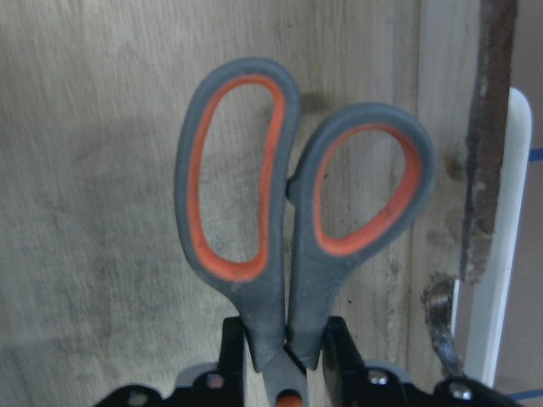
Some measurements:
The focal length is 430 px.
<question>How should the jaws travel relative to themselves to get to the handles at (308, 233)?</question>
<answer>right: 6 mm; up: 46 mm; back: 22 mm</answer>
